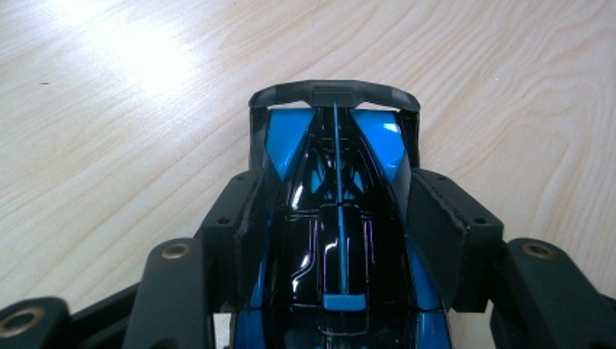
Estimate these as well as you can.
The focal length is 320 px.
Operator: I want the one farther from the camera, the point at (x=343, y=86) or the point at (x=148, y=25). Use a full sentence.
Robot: As for the point at (x=343, y=86) and the point at (x=148, y=25), the farther away is the point at (x=148, y=25).
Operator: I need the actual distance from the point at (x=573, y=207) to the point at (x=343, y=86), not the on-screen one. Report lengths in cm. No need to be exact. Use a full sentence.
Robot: The segment joining the point at (x=573, y=207) and the point at (x=343, y=86) has a length of 12 cm.
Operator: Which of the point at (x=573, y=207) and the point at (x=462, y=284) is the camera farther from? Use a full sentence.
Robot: Depth comparison of the point at (x=573, y=207) and the point at (x=462, y=284): the farther is the point at (x=573, y=207).
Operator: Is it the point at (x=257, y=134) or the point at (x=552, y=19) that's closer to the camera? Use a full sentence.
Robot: Between the point at (x=552, y=19) and the point at (x=257, y=134), the nearer to the camera turns out to be the point at (x=257, y=134).
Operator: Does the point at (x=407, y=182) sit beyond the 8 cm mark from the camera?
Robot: yes
